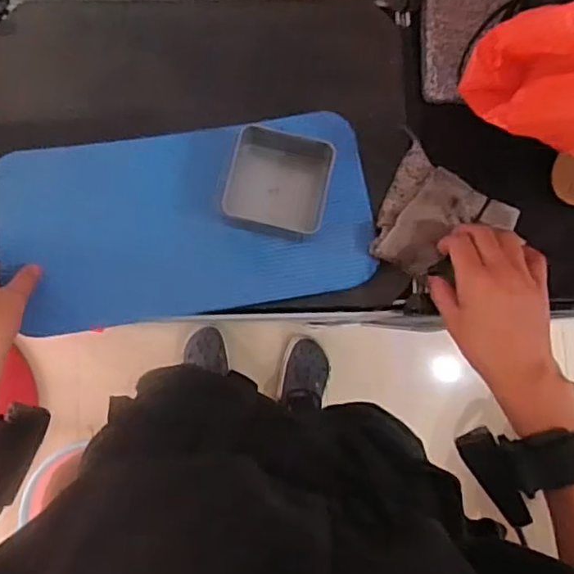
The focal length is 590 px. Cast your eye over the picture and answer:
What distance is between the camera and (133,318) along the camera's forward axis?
1.782 ft

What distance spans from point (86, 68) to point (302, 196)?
256 mm

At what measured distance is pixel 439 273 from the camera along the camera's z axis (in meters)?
0.536

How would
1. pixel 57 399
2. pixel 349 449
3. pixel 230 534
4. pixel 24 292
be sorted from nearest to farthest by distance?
pixel 230 534
pixel 24 292
pixel 349 449
pixel 57 399

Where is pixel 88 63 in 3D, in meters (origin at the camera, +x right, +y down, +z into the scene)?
(-0.199, -0.224, 0.566)

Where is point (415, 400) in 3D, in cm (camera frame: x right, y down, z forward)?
(28.1, 24.8, 134.8)

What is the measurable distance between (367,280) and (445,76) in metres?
0.215

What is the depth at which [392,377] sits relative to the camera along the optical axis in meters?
1.387

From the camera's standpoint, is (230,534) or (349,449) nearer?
(230,534)

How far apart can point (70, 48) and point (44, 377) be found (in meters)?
1.036

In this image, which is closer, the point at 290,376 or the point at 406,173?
the point at 406,173

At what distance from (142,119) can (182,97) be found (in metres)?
0.047

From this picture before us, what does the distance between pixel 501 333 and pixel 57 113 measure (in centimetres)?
45.1

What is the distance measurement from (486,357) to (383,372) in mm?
943

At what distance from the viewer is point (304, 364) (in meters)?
1.473

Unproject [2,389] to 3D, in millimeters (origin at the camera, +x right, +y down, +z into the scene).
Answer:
(-658, 237, 1343)

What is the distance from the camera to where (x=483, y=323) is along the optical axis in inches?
18.50

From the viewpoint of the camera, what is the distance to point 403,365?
1373mm

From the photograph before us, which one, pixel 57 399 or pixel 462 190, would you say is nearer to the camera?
pixel 462 190

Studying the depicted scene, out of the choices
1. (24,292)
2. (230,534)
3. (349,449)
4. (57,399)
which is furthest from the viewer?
(57,399)

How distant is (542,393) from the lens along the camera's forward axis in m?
0.457

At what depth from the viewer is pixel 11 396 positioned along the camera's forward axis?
1354 mm

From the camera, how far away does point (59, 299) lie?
522 millimetres
